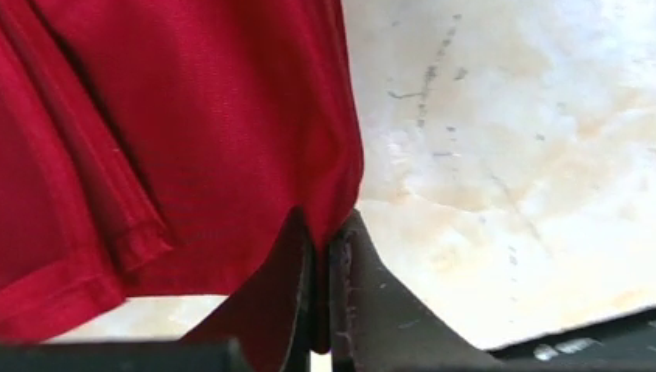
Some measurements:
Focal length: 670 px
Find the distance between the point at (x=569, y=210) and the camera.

0.196 meters

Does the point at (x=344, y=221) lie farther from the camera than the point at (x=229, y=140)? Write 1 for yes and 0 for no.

0

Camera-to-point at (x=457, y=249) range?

0.204 meters

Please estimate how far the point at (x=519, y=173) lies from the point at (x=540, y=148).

0.009 meters

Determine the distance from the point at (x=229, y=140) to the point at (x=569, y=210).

0.100 meters

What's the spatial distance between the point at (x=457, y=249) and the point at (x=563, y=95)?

0.055 meters

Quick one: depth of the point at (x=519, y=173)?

0.191 meters

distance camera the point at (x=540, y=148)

0.187 meters

